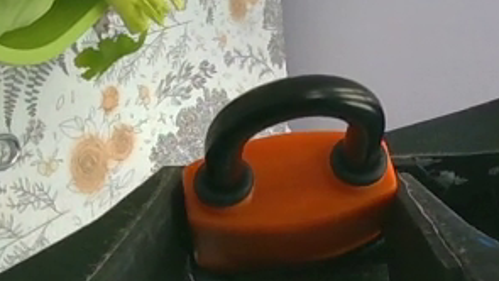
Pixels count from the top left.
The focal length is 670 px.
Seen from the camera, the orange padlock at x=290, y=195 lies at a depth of 0.134 metres.
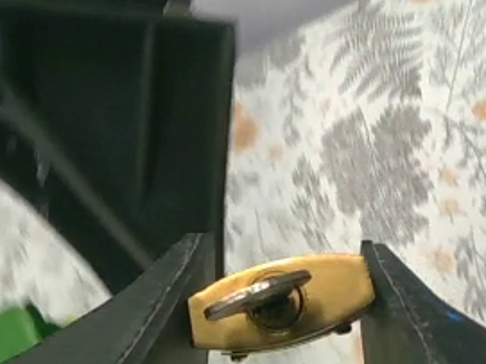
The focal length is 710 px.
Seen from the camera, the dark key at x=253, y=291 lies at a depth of 0.108 metres.
